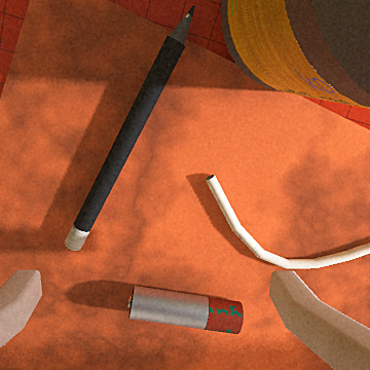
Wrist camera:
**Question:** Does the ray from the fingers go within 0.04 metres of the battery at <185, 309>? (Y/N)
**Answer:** Y.

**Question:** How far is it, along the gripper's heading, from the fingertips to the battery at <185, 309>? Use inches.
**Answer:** 0.9 inches.

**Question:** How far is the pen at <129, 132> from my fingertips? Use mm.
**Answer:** 57 millimetres.

